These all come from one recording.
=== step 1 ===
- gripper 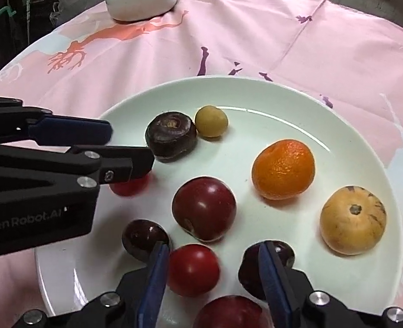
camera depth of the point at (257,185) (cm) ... 17.7
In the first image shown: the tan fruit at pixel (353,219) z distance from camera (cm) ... 14.1
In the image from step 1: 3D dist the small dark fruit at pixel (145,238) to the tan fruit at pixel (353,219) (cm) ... 12.7
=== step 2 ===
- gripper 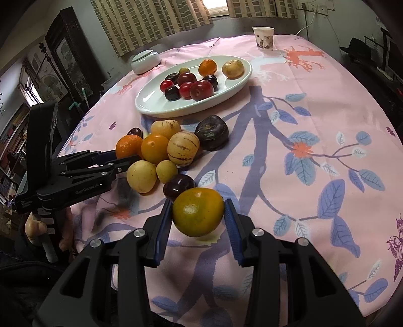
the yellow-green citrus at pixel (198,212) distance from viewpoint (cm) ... 10.4
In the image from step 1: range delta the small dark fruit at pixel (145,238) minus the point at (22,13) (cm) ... -106.1
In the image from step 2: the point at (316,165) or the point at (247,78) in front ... point at (316,165)
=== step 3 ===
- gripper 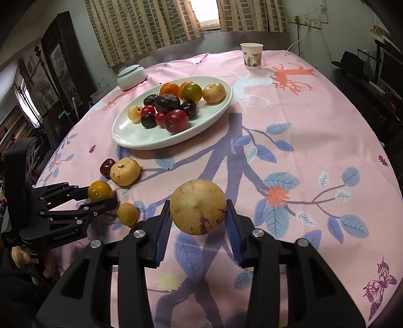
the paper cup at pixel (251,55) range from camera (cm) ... 36.2
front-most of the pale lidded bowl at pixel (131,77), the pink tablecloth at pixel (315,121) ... pink tablecloth
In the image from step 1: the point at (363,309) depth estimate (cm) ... 11.9
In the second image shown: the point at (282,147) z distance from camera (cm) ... 16.4
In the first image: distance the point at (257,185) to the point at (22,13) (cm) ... 186.3
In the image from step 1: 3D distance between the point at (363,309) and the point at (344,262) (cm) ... 3.9
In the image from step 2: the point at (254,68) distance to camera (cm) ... 29.7
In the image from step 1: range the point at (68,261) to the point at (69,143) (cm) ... 8.1
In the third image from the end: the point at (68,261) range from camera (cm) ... 16.0
